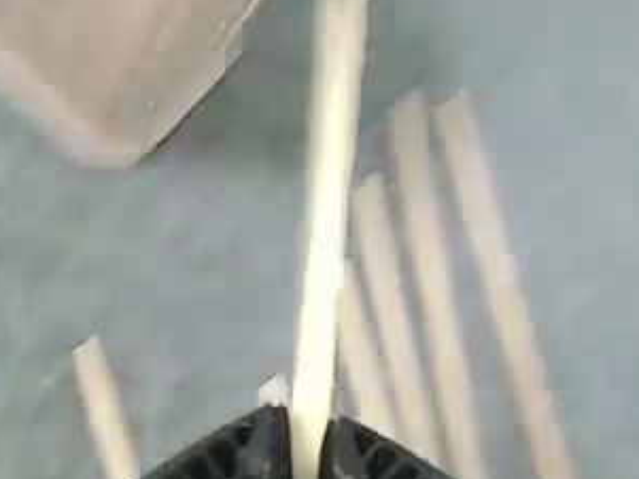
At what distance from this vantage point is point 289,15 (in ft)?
1.148

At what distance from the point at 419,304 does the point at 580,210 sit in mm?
84

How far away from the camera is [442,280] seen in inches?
13.50

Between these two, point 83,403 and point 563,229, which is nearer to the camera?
point 83,403

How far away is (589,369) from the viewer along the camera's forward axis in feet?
1.162

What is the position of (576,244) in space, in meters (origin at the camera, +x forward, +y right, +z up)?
(0.368, 0.100, -0.002)

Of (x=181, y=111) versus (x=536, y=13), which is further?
(x=536, y=13)

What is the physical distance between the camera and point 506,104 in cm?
37.5

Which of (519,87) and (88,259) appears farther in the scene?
(519,87)

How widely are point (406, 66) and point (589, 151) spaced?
3.31 inches

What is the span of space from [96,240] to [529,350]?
0.158 metres

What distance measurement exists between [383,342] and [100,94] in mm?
122

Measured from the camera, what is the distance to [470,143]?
36.4cm

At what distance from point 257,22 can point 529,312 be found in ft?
0.473

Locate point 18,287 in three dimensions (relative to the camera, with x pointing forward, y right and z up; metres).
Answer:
(0.291, -0.089, -0.014)

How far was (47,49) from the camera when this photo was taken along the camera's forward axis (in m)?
0.295

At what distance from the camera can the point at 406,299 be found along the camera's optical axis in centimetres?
33.6

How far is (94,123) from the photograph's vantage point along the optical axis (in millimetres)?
310

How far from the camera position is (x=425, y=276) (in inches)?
13.45

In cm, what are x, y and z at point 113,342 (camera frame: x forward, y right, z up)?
(29.7, -6.3, -3.2)
